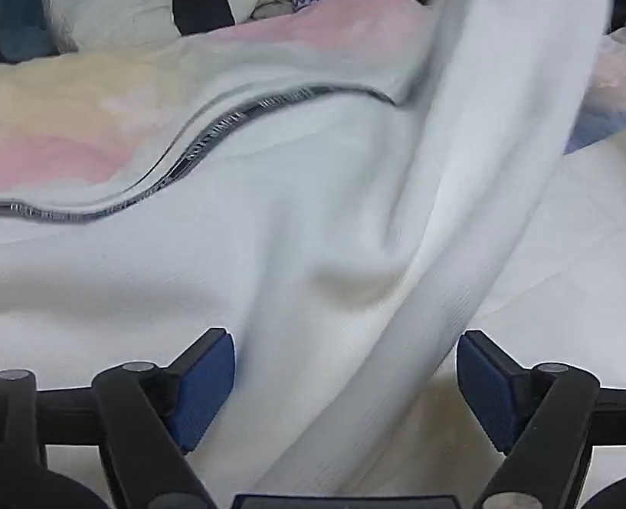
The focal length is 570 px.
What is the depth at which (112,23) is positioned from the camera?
95.2cm

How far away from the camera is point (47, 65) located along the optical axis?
0.468 m

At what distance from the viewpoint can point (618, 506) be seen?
57mm

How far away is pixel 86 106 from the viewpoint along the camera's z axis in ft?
1.362

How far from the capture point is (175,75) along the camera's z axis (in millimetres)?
475

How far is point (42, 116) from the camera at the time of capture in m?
0.390

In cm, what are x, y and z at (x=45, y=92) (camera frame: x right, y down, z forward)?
(-22.6, -13.0, 42.5)

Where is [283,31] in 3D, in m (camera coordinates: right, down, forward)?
(-0.033, -0.236, 0.573)

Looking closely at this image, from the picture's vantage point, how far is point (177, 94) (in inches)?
17.70

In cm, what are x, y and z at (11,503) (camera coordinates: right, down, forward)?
(-3.8, 3.1, 5.9)

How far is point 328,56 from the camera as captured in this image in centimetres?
52.3

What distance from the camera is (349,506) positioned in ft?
0.210
